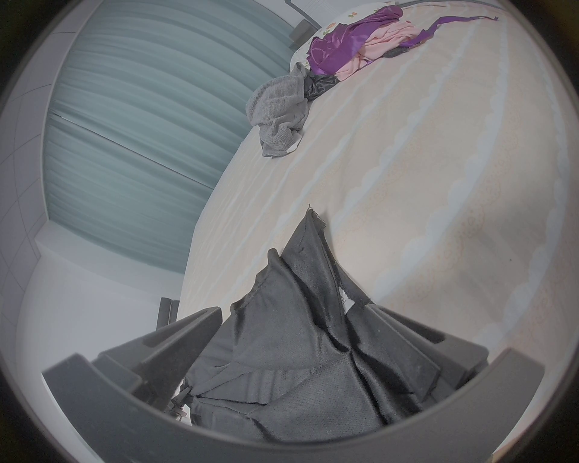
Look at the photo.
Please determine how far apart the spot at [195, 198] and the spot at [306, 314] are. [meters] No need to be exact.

1.76

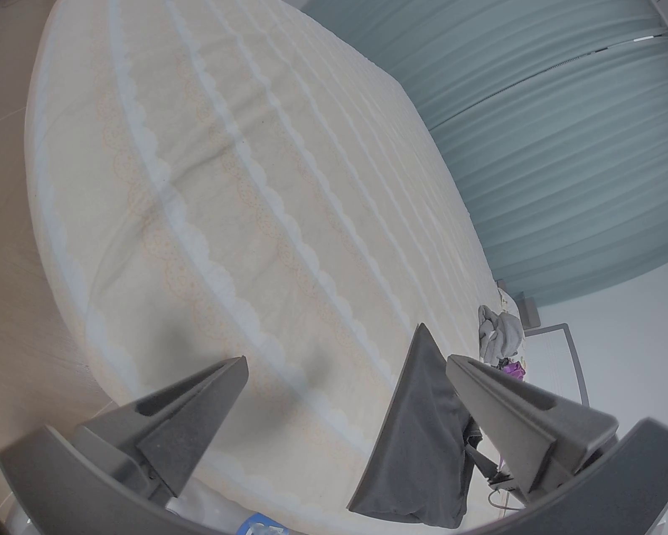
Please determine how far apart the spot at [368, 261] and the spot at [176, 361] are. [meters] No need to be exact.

0.20

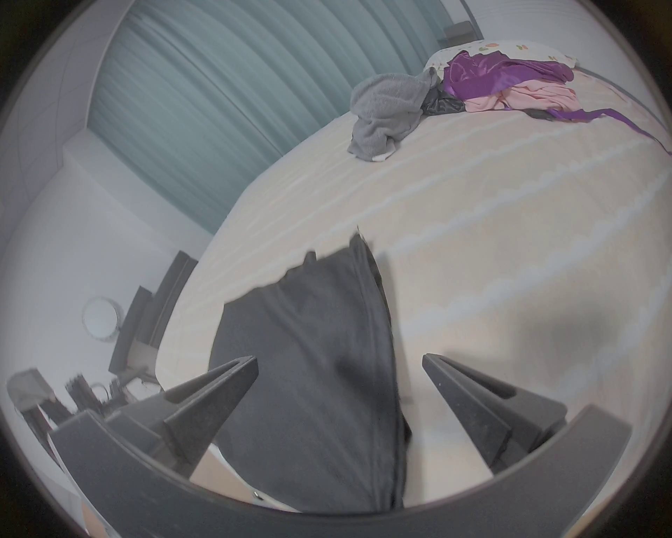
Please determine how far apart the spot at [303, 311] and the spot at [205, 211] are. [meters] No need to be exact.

2.50

